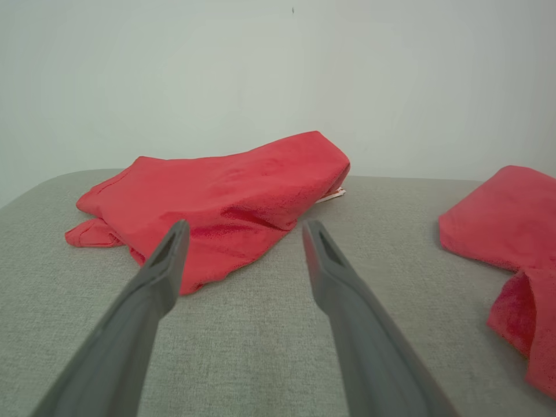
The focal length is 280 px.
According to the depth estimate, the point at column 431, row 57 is 578 mm from the camera.
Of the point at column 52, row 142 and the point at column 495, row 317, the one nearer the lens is the point at column 495, row 317.
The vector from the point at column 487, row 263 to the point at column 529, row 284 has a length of 93 mm.
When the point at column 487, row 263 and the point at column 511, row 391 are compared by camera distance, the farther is the point at column 487, row 263.
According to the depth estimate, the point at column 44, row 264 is 245 mm from the camera.
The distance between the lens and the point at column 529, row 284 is 209 mm.
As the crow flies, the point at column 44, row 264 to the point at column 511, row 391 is 394 mm.
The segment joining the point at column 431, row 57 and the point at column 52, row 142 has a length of 825 mm.
